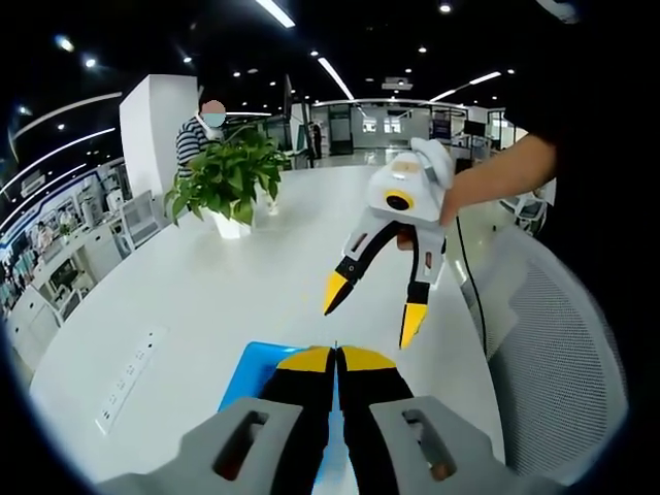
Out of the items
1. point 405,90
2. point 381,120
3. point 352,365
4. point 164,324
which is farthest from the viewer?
point 381,120

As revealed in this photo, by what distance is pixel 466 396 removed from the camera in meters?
0.196

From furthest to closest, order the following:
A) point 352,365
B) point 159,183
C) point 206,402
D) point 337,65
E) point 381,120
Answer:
point 381,120 > point 337,65 > point 159,183 > point 206,402 > point 352,365

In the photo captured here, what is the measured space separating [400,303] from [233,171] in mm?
496

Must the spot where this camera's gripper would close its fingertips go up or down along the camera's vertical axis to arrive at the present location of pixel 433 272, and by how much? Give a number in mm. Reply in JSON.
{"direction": "up", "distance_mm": 34}

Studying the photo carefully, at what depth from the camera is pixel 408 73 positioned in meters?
3.646

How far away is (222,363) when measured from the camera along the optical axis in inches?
10.82

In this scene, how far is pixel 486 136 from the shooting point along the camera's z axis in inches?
153.77

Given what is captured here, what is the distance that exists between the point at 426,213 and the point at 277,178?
1.721ft

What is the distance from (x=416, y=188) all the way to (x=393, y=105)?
6.436 meters

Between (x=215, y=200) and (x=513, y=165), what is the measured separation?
63.5 cm

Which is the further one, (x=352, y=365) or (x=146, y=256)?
(x=146, y=256)

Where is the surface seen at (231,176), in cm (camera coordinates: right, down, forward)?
(-26.3, -18.3, 49.4)

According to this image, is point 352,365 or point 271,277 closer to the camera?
point 352,365

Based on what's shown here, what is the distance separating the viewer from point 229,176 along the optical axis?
0.494 m

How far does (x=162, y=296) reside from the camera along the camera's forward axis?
414 mm

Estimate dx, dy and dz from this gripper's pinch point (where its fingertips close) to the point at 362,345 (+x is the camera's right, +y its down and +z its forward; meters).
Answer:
(0.039, 0.088, 0.186)

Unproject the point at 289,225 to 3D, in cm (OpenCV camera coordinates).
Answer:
(-15.0, -7.6, 71.5)

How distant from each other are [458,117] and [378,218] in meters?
6.567

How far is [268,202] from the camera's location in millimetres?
775

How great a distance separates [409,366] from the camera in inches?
10.18

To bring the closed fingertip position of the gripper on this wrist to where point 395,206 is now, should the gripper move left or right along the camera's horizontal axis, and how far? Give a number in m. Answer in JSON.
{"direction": "right", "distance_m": 0.054}

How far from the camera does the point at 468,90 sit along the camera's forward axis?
3.654 m

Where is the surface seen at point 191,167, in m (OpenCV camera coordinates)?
(-0.449, -0.253, 0.544)

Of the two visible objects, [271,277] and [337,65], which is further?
[337,65]

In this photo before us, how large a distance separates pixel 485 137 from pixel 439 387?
5.910 meters

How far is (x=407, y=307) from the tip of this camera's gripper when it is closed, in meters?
0.109
